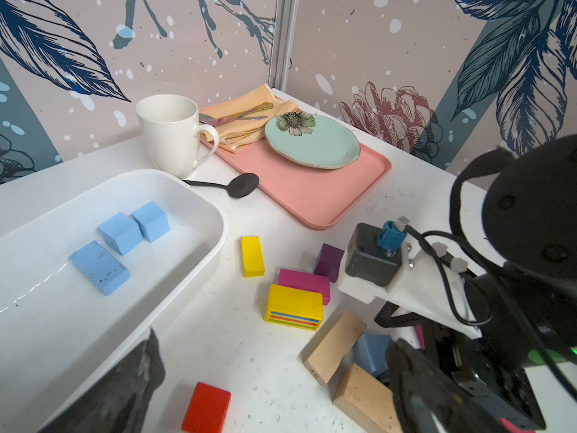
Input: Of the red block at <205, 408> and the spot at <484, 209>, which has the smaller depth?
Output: The spot at <484, 209>, it seems.
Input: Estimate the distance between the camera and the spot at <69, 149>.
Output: Depth: 0.385 m.
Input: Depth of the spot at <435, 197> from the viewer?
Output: Roughly 0.480 m.
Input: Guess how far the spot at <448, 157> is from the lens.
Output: Looks like 0.603 m.
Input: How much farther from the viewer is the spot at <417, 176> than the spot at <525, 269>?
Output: Estimated 0.406 m.
